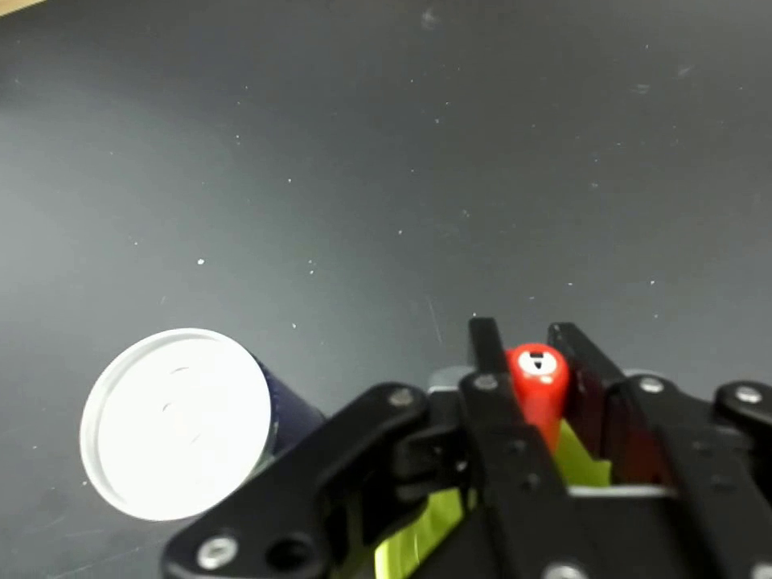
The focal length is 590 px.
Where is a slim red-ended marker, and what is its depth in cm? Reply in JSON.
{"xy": [539, 372], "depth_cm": 15.0}
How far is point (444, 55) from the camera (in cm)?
33.7
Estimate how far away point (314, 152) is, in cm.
31.6
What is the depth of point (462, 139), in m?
0.317
